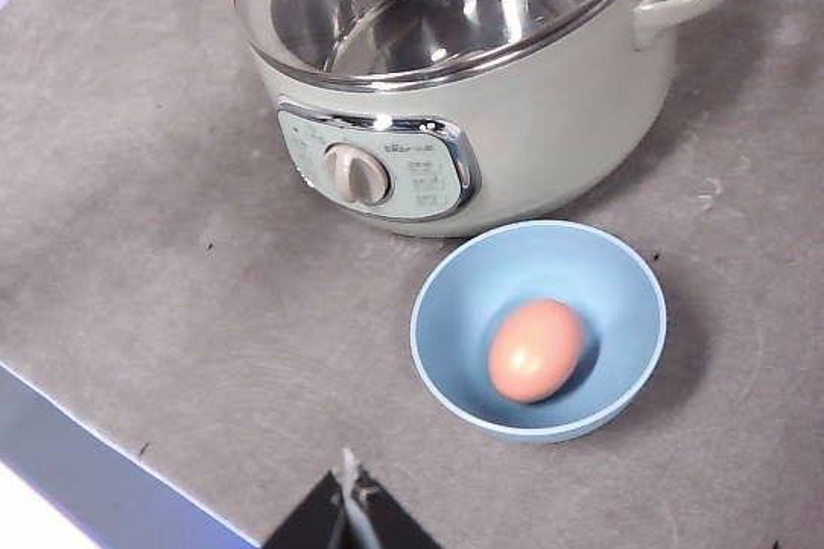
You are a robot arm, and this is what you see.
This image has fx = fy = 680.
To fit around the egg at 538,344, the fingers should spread 42 mm.
